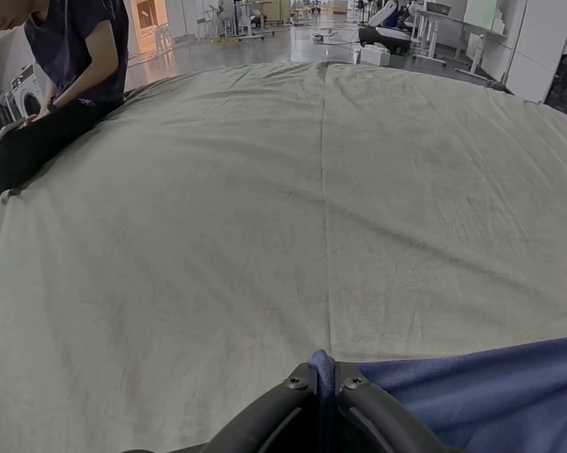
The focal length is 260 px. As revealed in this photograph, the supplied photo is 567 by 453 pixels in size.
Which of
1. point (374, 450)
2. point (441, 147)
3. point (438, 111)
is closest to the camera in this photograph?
point (374, 450)

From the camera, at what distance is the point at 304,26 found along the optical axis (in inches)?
188.28

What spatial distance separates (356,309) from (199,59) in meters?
4.52

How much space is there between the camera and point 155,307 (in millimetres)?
188

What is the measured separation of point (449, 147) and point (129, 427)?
1.517 feet

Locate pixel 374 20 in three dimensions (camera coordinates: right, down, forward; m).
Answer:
(1.059, -2.797, 2.703)

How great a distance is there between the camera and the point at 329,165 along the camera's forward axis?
29.2 cm

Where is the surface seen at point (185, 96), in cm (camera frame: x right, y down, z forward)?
(-23.2, -29.8, 54.4)

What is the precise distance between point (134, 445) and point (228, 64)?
3.66m

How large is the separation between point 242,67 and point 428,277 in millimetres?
741

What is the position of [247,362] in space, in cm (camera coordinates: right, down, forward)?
(-2.5, 8.6, 15.4)

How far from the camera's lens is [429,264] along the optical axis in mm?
192

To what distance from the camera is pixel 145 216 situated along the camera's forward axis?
264 mm

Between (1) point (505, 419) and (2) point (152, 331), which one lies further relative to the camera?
(2) point (152, 331)

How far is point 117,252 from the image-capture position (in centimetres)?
23.4

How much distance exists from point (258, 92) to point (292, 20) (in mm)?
6416

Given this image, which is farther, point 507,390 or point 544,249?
point 544,249

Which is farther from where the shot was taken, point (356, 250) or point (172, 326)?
point (356, 250)

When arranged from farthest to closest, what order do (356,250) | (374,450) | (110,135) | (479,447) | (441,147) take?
(110,135) > (441,147) > (356,250) > (479,447) > (374,450)

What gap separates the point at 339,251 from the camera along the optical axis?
0.688 ft

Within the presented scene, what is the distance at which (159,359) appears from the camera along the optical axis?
0.520 feet

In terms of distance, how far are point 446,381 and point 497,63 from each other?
156.86 inches

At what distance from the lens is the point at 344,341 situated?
0.520ft
